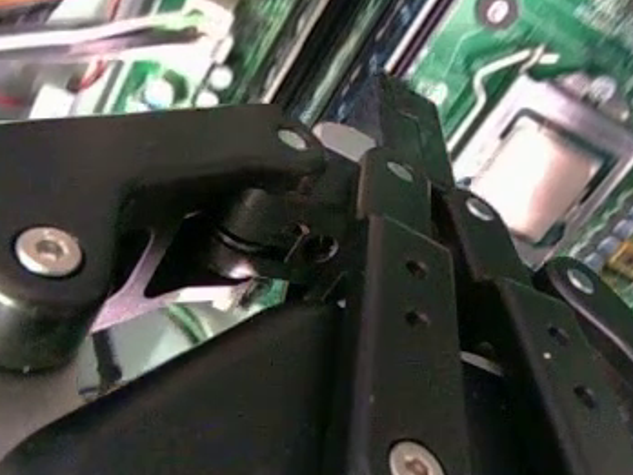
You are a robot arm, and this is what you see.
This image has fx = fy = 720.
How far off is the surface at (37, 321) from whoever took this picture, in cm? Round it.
Roughly 7 centimetres from the viewpoint.
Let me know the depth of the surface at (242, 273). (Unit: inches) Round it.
Estimated at 4 inches.
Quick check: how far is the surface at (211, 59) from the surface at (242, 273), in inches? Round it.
Around 3 inches.
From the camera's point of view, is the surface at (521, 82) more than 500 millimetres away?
No
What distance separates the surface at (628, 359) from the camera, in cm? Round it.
It's about 11 centimetres away.
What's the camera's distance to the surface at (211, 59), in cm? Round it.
Looks like 18 centimetres.
